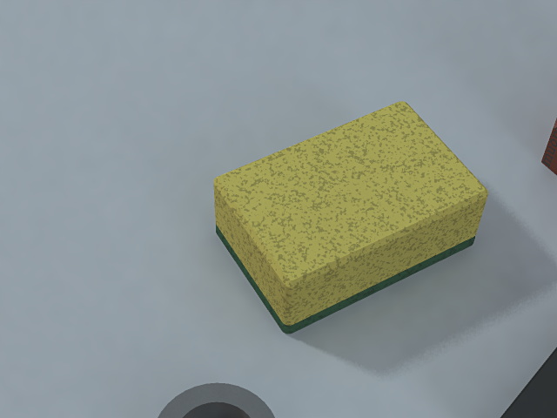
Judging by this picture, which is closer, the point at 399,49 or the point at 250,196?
the point at 250,196

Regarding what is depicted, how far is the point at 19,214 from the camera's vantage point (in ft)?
1.460

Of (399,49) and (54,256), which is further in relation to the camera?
(399,49)

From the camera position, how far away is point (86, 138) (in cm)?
47.6

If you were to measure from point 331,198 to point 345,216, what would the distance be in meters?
0.011

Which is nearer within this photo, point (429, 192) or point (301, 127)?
point (429, 192)

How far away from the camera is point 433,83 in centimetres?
50.7

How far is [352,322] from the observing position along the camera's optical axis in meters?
0.412

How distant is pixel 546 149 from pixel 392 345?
0.134 meters

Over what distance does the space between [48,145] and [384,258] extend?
0.597 feet

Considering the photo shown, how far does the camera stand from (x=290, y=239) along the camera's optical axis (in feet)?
1.284

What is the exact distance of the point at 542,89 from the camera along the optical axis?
1.660 ft

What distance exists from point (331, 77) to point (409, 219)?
13.4cm

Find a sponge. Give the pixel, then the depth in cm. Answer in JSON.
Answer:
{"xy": [346, 213], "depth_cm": 40.1}

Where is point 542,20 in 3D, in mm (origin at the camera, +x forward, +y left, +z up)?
(542, -151, 107)

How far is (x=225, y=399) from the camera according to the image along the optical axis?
0.366 meters

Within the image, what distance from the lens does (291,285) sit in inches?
14.91

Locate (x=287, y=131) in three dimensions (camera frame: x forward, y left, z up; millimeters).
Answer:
(483, -5, 40)
